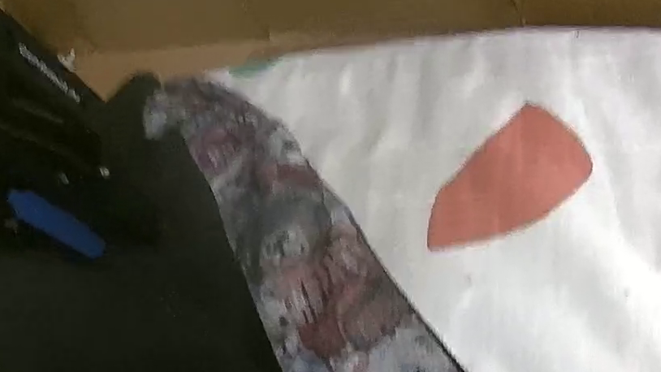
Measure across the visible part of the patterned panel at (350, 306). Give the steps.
Actual size ≈ 4.8 cm
Edge pixels: (278, 359), (391, 278)
Apparent size = √((391 - 278)² + (359 - 278)²) = 139 px
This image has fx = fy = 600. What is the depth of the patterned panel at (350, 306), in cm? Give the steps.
Distance from the camera = focal length · actual size / apparent size = 600 · 4.8 / 139 = 20.7 cm
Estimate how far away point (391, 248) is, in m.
0.230
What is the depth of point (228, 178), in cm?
27.3
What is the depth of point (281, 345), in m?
0.206
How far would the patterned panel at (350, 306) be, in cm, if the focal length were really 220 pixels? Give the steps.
Distance from the camera = focal length · actual size / apparent size = 220 · 4.8 / 139 = 7.6 cm
